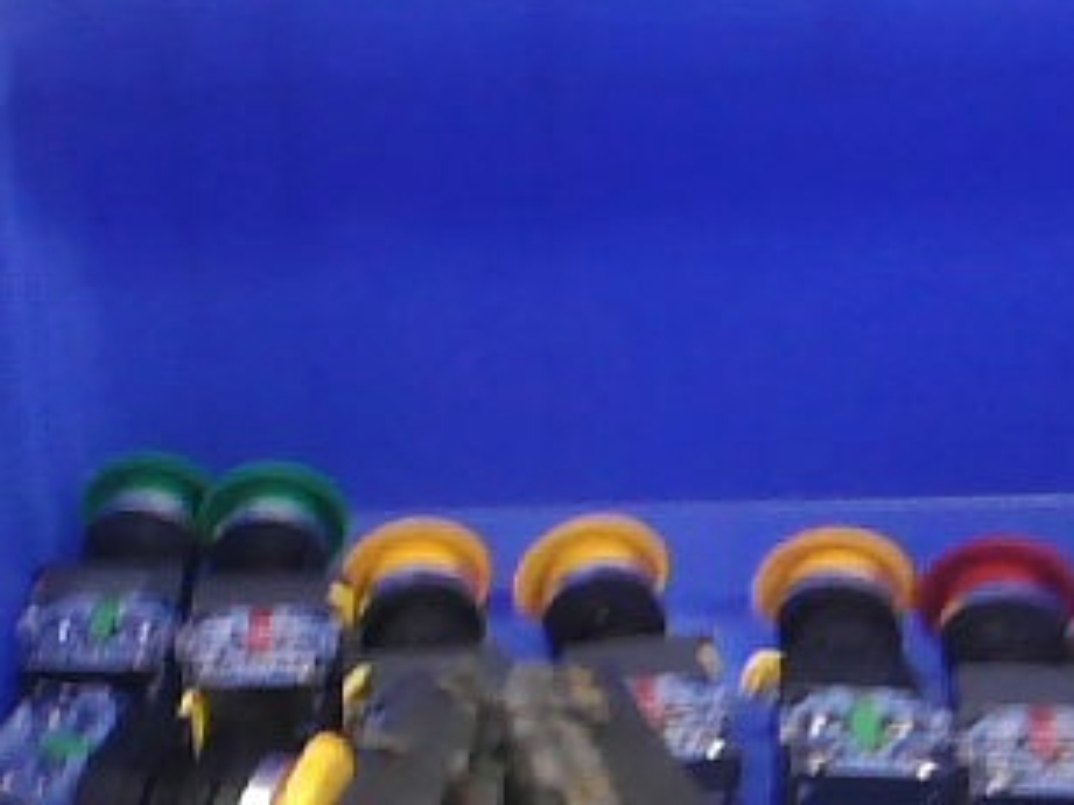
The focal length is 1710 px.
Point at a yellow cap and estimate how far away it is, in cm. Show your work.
Location: (592, 540)
Opposite edges: (516, 577), (663, 543)
Apparent span = sqrt((663 - 516)^2 + (577 - 543)^2) = 151 px
Actual span ≈ 3.7 cm
Depth = focal length * actual span / apparent span = 1710 * 3.7 / 151 = 41.9 cm
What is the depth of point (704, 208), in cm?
44.0
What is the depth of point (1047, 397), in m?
0.469
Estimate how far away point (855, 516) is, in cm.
48.0
